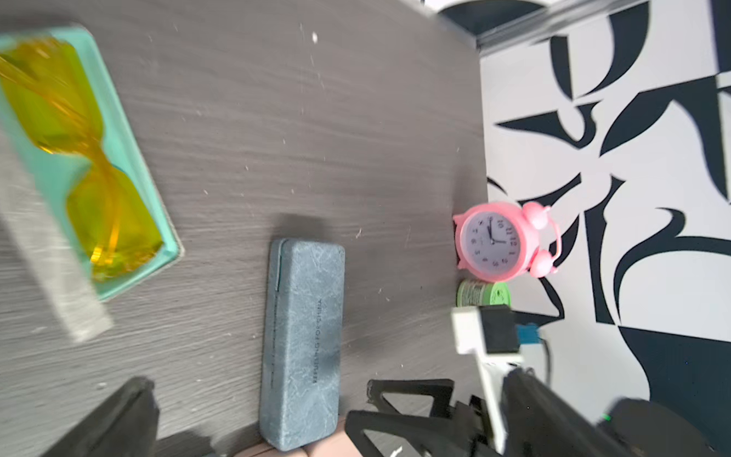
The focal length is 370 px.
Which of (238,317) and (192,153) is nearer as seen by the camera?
(192,153)

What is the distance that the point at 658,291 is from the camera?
596mm

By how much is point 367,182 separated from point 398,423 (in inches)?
10.04

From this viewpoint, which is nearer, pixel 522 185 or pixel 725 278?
pixel 725 278

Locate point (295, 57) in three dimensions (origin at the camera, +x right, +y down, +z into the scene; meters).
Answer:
(-0.075, -0.171, 0.373)

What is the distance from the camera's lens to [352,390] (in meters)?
0.419

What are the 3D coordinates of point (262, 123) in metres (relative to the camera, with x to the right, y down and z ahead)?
(-0.099, -0.095, 0.339)

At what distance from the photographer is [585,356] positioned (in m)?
0.653

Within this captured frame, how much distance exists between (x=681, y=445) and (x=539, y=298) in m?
0.474

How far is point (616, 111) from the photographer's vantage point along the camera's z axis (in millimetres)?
620

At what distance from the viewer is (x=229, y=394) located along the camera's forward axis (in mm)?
310

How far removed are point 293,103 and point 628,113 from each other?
1.763 ft

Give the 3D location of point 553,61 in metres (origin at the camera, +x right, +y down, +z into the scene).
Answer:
(0.326, -0.278, 0.670)

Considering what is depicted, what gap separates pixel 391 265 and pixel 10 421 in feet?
1.215

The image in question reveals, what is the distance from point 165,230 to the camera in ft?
0.844

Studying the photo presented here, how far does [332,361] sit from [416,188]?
0.865 ft

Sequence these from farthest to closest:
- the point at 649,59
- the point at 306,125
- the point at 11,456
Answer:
the point at 649,59 → the point at 306,125 → the point at 11,456

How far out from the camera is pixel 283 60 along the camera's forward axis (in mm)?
361

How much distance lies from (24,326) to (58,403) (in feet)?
0.167

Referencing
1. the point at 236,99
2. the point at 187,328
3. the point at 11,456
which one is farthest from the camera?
the point at 236,99

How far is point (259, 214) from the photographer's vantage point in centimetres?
33.5

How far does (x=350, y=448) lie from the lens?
373mm

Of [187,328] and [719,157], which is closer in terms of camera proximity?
[187,328]
